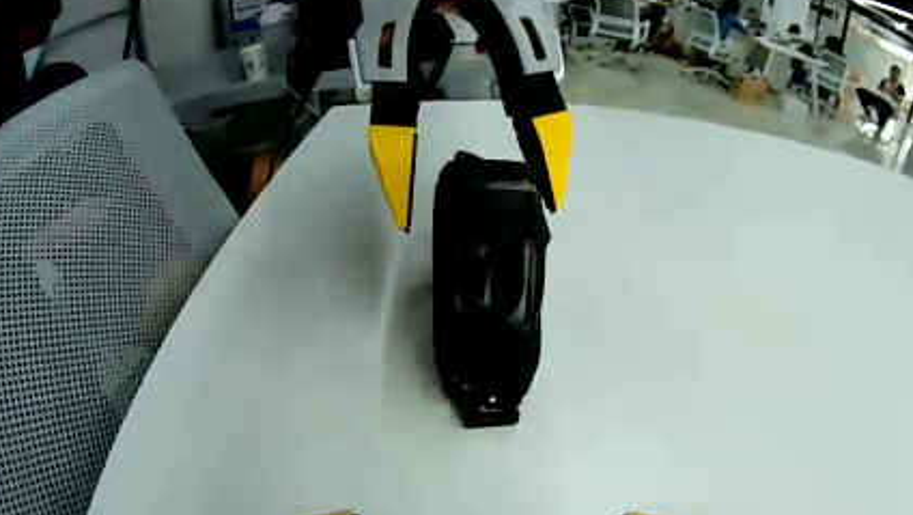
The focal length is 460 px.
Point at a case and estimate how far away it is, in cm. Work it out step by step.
Location: (489, 285)
Endpoints: (433, 289), (543, 292)
Apparent size = √((543 - 433)² + (292 - 289)²) = 110 px
Actual size ≈ 4.4 cm
Distance from the camera = focal length × actual size / apparent size = 460 × 4.4 / 110 = 18.4 cm
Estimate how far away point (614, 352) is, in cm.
22.4
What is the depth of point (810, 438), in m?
0.182
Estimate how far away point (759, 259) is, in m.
0.298
